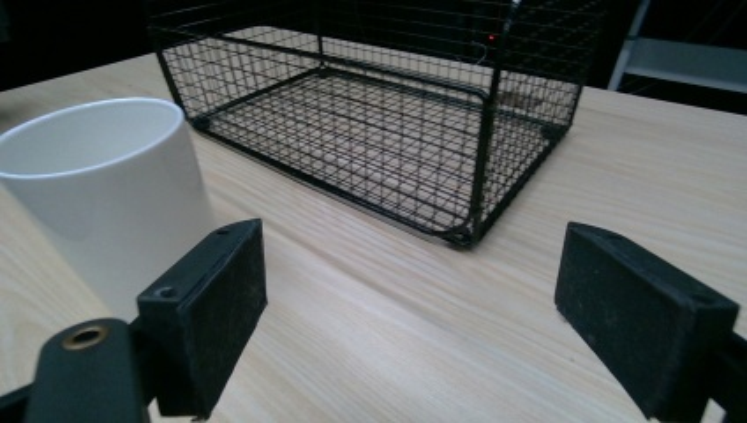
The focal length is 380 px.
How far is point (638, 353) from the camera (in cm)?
7.1
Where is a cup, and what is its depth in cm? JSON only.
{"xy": [99, 171], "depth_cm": 13.6}
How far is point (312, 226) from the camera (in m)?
0.265
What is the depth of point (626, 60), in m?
1.580
